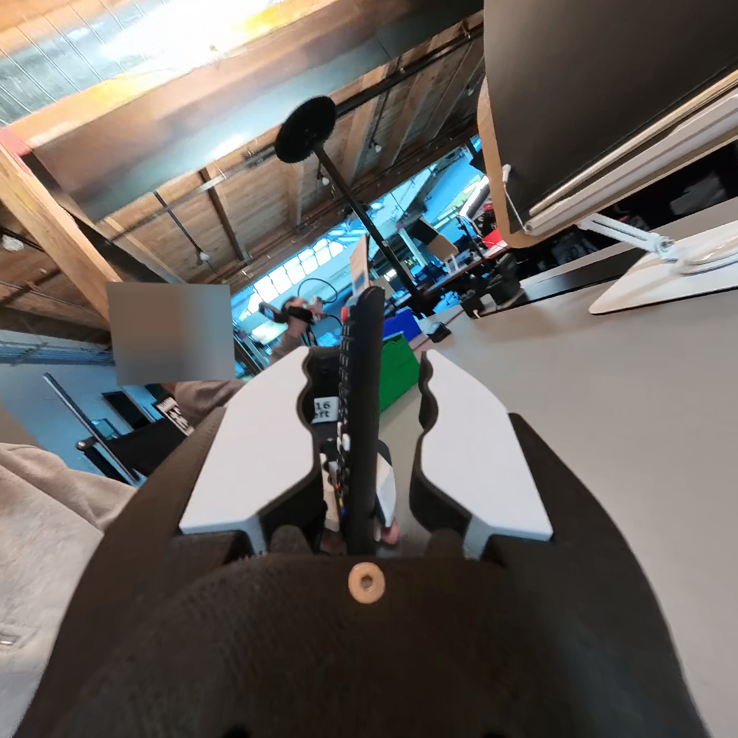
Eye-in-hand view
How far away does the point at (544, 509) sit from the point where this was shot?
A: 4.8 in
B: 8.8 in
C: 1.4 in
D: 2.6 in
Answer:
D
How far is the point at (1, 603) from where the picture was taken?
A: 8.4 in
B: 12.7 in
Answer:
A
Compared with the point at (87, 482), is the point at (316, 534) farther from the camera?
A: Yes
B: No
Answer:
B
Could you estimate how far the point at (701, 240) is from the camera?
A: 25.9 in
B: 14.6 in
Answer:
B
